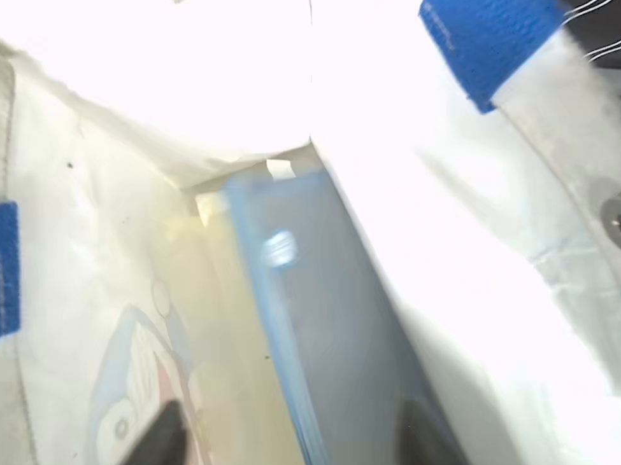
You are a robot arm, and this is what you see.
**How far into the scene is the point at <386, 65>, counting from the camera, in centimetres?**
It's about 17.4cm away.

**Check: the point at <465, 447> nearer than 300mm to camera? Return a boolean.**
True

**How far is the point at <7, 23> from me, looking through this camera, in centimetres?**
Roughly 12.7cm from the viewpoint.

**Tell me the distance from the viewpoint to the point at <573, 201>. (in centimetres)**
12.2cm.

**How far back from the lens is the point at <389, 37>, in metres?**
I'd say 0.162m.

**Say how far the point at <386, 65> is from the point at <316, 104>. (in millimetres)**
Somewhere around 85mm.

